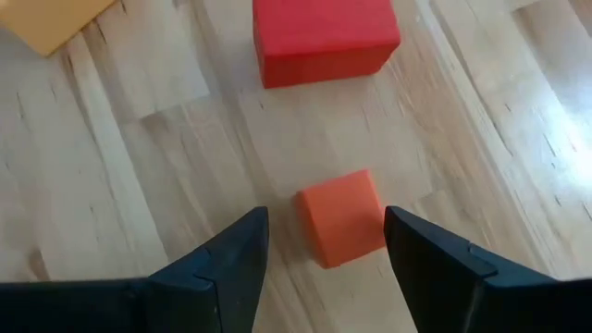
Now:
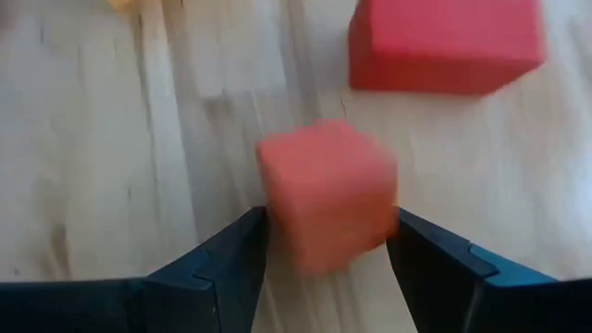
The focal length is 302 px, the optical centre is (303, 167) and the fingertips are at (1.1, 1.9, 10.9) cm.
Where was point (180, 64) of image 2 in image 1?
[114, 94]
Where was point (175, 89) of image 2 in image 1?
[114, 116]
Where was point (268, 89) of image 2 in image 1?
[195, 101]
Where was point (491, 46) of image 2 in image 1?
[361, 34]
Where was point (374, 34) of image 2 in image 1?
[264, 41]
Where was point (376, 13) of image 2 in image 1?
[263, 23]
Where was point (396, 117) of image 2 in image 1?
[307, 105]
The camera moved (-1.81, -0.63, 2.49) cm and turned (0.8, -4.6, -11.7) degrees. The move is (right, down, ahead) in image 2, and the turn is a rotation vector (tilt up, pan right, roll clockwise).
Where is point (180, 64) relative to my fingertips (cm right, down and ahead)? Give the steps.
In image 1: (114, 94)
Lens distortion: small, but the point shifts too little to triangulate reliably
Estimated depth ≈ 12.0 cm
Right of the camera = (x - centre x) * depth / focal length = (180 - 303) * 12.0 / 302 = -4.9 cm
Down from the camera = (y - centre y) * depth / focal length = (64 - 167) * 12.0 / 302 = -4.1 cm
From the fingertips = (right, down, depth) - fingertips = (-4.9, -4.1, 12.0) - (1.1, 1.9, 10.9) = (-6.0, -6.0, 1.1) cm
Would closing now pinch that exact spot? no
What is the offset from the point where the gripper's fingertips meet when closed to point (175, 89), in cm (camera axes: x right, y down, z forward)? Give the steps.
In image 1: (114, 116)
Lens distortion: small
With the camera's turn undone = (114, 116) rotated by (-0.8, 4.6, 11.7) degrees = (159, 89)
Parallax in x = 159 - 175 = -16 px
Pixels from centre = 159 - 303 = -144 px
Depth = (focal length * move right - pixels from centre * move ahead) / parallax = (302 * (-1.81) - (-144) * 2.49) / (-16) = (-546.62 - (-358.56)) / (-16) = -188.06 / (-16) = 11.8 cm
Right of the camera = (x - centre x) * depth / focal length = (175 - 303) * 11.8 / 302 = -5.0 cm
Down from the camera = (y - centre y) * depth / focal length = (89 - 167) * 11.8 / 302 = -3.0 cm
From the fingertips = (right, down, depth) - fingertips = (-5.0, -3.0, 11.8) - (1.1, 1.9, 10.9) = (-6.1, -4.9, 0.9) cm
Would closing now pinch that exact spot? no
